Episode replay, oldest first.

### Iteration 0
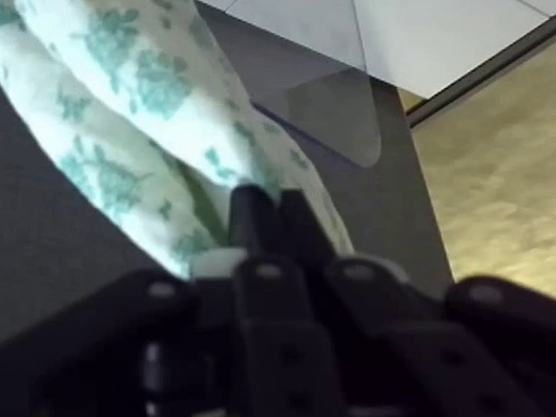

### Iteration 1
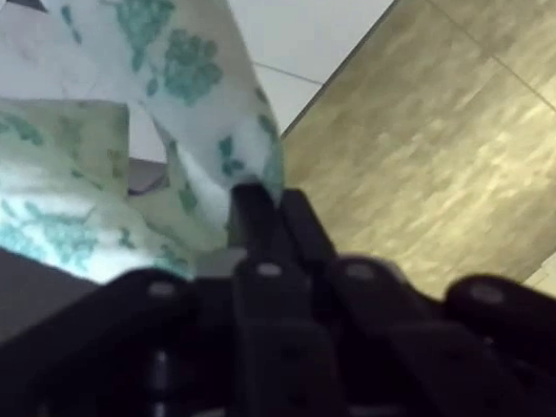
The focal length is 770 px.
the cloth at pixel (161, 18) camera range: 17.7 centimeters
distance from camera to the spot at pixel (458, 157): 309.0 centimeters
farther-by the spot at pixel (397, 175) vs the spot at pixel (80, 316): 284.7 centimeters
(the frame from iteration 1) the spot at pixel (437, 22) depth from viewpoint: 238.3 centimeters
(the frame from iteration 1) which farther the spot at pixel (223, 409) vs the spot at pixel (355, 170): the spot at pixel (355, 170)
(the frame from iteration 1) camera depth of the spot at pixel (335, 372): 9.9 centimeters
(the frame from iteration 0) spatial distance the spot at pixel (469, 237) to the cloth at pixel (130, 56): 306.2 centimeters
